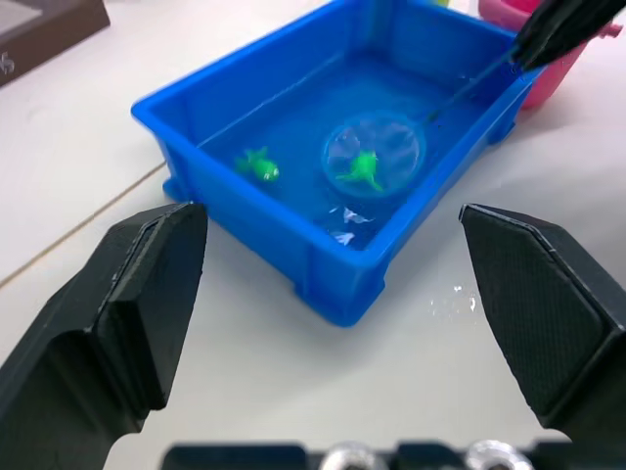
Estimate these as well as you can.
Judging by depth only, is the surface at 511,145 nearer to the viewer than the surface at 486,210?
No
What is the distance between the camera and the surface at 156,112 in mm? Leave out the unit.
255
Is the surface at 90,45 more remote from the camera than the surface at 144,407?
Yes
